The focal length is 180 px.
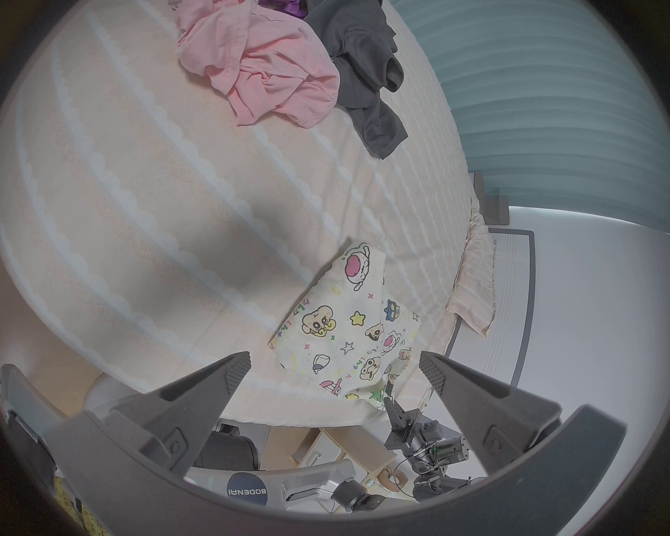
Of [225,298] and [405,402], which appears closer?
[225,298]

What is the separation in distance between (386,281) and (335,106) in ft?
1.082

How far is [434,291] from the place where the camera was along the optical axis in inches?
22.67

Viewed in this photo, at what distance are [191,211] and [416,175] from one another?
477mm

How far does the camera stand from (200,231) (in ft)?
0.496

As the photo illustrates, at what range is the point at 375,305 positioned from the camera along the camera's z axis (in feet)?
0.873

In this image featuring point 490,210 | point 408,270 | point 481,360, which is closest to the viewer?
point 408,270

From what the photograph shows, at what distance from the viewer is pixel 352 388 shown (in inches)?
11.22

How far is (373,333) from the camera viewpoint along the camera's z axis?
0.899 ft

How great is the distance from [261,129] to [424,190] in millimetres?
440

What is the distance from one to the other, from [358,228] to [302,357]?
0.211m

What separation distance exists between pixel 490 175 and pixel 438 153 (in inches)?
45.52

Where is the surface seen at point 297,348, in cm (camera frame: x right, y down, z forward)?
(-4.4, 9.6, 20.4)

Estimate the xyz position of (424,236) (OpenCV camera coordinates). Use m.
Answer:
(0.250, -0.089, 0.467)

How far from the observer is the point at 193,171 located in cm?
13.7

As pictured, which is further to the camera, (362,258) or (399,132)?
(399,132)

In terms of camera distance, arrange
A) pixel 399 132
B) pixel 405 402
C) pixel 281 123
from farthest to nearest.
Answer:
1. pixel 405 402
2. pixel 399 132
3. pixel 281 123

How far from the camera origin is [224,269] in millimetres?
171

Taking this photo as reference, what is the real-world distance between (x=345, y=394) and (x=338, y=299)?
0.194m

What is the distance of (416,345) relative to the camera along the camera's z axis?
1.786 ft

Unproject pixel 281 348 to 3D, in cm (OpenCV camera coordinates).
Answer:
(-6.4, 9.7, 20.3)

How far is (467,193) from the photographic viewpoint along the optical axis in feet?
2.789

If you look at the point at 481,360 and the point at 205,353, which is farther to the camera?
the point at 481,360
